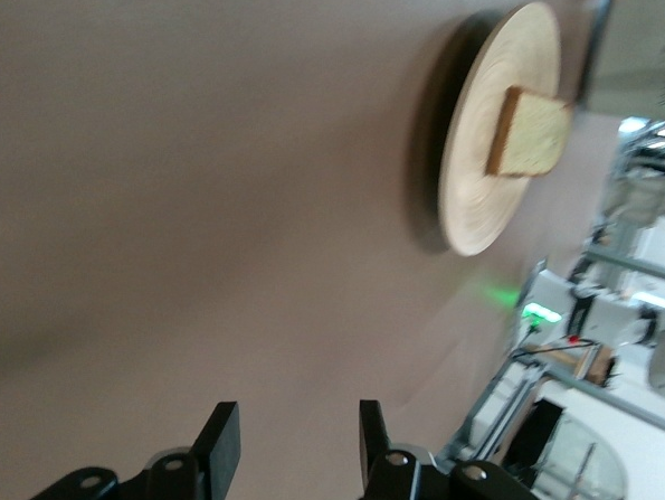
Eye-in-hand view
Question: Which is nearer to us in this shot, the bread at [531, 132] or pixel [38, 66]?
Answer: Pixel [38, 66].

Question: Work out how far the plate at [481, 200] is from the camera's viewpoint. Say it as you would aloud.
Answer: Fifty-nine centimetres.

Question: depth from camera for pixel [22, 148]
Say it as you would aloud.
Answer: Twenty centimetres.

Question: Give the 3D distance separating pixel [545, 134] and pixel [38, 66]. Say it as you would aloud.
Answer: Sixty-four centimetres.

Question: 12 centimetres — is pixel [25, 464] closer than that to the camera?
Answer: No.

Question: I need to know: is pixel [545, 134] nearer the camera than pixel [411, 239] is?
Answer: No.

